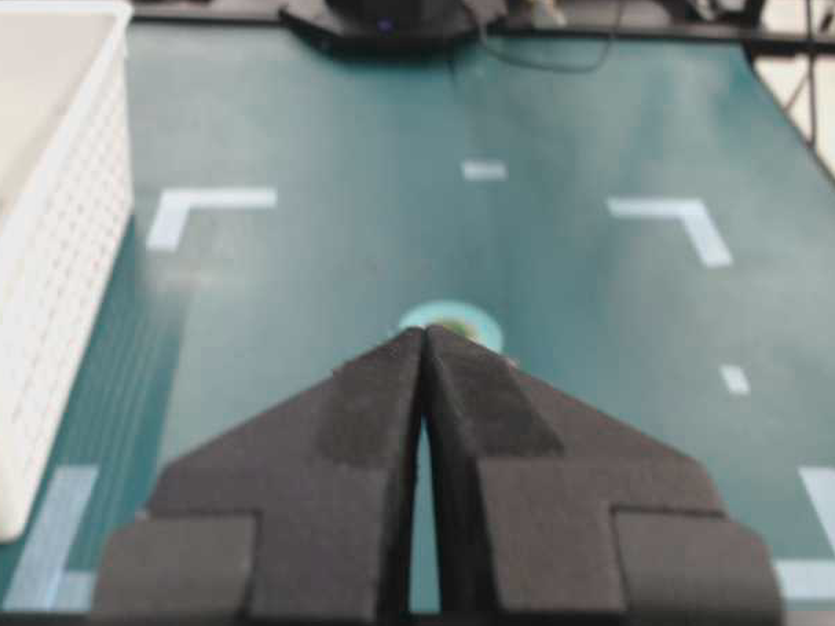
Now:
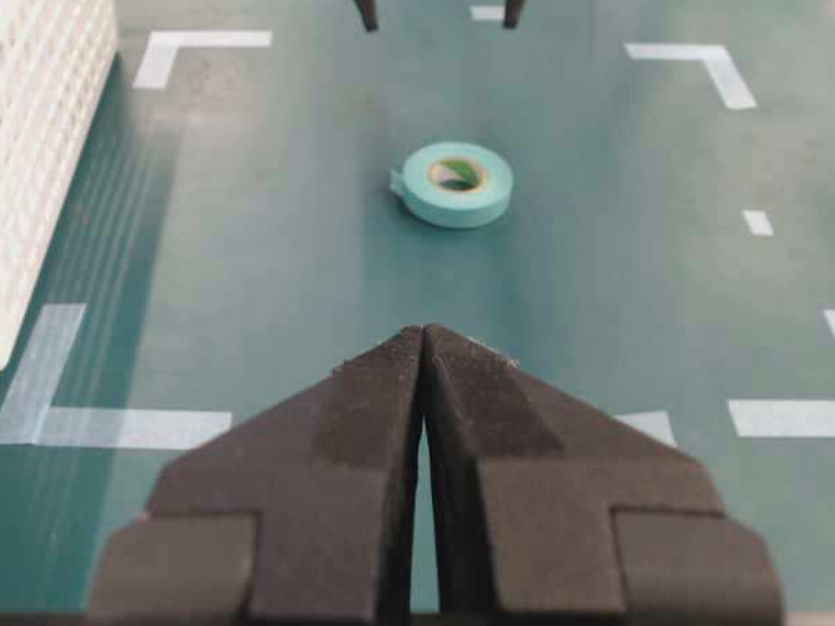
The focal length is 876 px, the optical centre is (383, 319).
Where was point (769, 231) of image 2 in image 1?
[746, 388]
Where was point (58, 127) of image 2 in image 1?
[77, 292]
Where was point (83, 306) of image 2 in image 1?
[95, 467]
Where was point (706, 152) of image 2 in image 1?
[685, 308]
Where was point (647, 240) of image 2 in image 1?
[631, 398]
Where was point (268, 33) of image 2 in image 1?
[273, 190]
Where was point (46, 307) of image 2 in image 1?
[60, 470]
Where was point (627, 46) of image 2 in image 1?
[609, 203]
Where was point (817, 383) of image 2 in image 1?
[796, 544]
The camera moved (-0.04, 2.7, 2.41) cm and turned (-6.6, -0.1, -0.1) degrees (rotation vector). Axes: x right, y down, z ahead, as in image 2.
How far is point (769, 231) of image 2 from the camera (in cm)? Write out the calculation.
In image 1: (746, 388)
Lens distortion: small
With the camera's turn undone = (746, 388) rotated by (6.6, 0.1, 0.1) degrees = (747, 288)
Shift in y = 288 − 231 = 57 px
Pixels from centre = 288 − 319 = -31 px
Depth = (focal length × move down − pixels from centre × move ahead) ÷ shift = (876 × 2.7 − (-31) × 2.41) ÷ 57 = (2365.2 − (-74.71)) ÷ 57 = 2439.91 ÷ 57 = 42.8 cm
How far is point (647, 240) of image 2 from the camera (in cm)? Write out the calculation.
In image 1: (631, 398)
Lens distortion: small
With the camera's turn undone = (631, 398) rotated by (6.6, 0.1, 0.1) degrees = (632, 297)
Shift in y = 297 − 240 = 57 px
Pixels from centre = 297 − 319 = -22 px
Depth = (focal length × move down − pixels from centre × move ahead) ÷ shift = (876 × 2.7 − (-22) × 2.41) ÷ 57 = (2365.2 − (-53.02)) ÷ 57 = 2418.22 ÷ 57 = 42.4 cm
